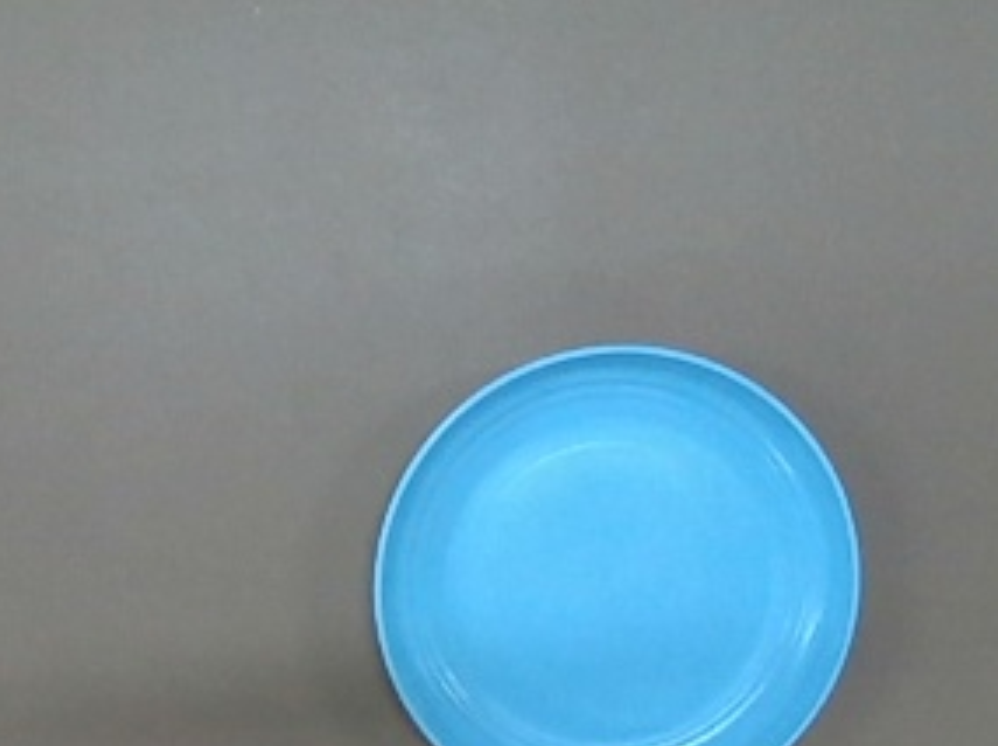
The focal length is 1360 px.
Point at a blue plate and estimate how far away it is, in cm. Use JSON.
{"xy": [614, 544], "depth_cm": 56.6}
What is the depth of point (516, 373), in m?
0.533
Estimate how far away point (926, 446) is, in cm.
56.5
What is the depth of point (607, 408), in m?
0.556
